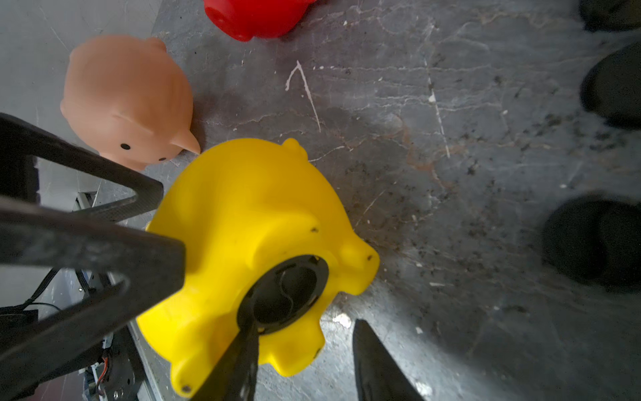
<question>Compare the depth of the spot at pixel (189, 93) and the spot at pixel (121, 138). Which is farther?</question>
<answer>the spot at pixel (189, 93)</answer>
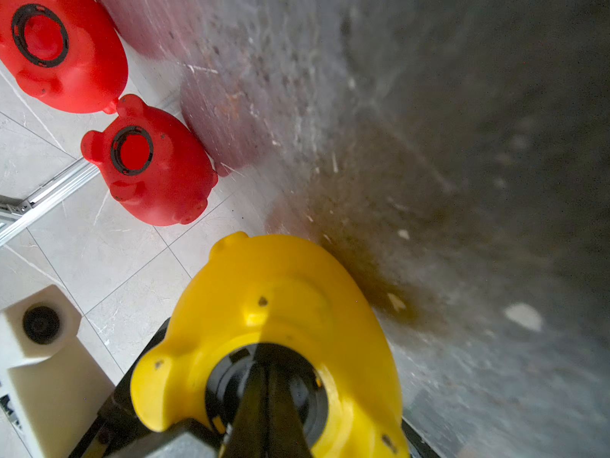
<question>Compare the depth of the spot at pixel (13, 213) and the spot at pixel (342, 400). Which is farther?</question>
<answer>the spot at pixel (13, 213)</answer>
